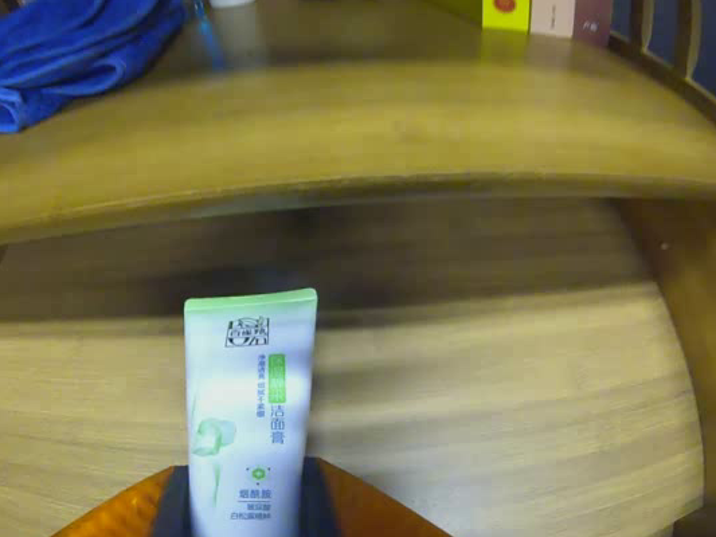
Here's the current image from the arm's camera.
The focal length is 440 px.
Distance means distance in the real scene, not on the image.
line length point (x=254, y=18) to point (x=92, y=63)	17.2 centimeters
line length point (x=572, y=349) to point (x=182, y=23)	37.2 centimeters
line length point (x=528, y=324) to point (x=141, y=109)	27.1 centimeters
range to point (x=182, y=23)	25.9 centimeters
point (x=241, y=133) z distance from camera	17.8 centimeters
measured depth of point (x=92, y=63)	18.7 centimeters
